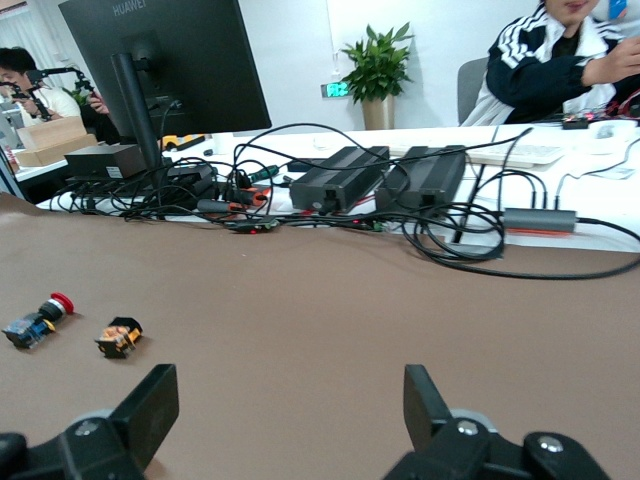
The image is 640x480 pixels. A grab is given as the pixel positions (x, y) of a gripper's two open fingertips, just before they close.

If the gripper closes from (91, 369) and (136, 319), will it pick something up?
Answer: Yes

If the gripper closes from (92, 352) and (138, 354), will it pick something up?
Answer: Yes

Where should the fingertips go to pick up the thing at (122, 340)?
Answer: [[93, 369], [142, 320]]

